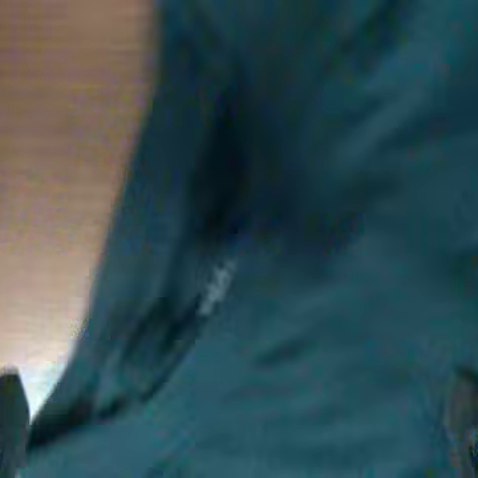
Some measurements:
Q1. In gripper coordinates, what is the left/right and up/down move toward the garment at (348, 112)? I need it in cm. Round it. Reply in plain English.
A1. In the gripper's frame, pointing the fingers straight at the garment at (348, 112) calls for a shift of 3cm right and 5cm up.

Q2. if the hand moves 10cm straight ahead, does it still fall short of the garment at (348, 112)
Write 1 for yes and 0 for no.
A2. 0

